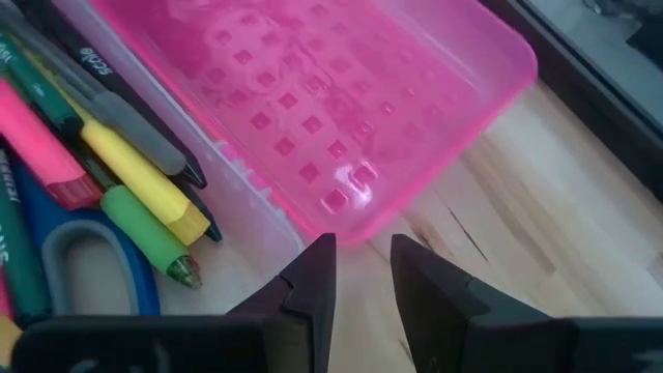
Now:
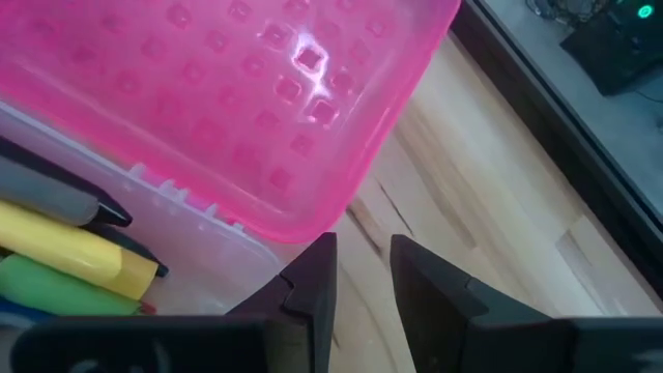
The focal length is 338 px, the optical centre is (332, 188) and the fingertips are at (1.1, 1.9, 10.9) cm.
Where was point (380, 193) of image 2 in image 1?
[451, 218]
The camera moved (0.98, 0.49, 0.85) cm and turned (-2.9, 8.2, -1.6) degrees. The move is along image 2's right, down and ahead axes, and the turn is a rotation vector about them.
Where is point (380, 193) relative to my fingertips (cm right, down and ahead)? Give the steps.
Same point in image 1: (451, 218)
Lens distortion: small
With the camera's turn undone = (451, 218) rotated by (2.9, -8.2, 1.6) degrees = (398, 202)
Shift in x = 398 - 380 = 18 px
Pixels from centre = 398 - 332 = 66 px
Depth = (focal length * move right - pixels from centre * move ahead) / shift = (338 * 0.98 - 66 * 0.85) / 18 = (331.24 - 56.1) / 18 = 275.14 / 18 = 15.3 cm
Right of the camera = (x - centre x) * depth / focal length = (380 - 332) * 15.3 / 338 = 2.2 cm
Down from the camera = (y - centre y) * depth / focal length = (193 - 188) * 15.3 / 338 = 0.2 cm
Offset = (right, down, depth) - fingertips = (2.2, 0.2, 15.3) - (1.1, 1.9, 10.9) = (1.1, -1.7, 4.4) cm
Between the fingers? no
